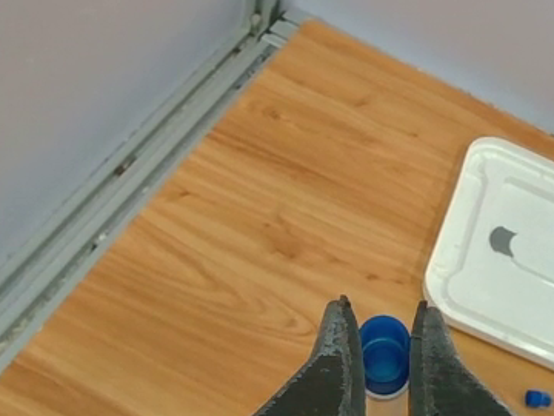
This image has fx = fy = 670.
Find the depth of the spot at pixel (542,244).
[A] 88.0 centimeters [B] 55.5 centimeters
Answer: [B]
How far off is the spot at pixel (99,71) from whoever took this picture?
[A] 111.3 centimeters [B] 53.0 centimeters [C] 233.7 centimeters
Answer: [B]
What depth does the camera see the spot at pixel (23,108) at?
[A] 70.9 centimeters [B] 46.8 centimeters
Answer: [B]
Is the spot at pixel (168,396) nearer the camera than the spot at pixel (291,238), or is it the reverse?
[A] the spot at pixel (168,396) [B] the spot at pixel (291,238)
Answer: [A]
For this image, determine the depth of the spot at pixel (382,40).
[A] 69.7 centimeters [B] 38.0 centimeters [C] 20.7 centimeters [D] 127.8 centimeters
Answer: [A]
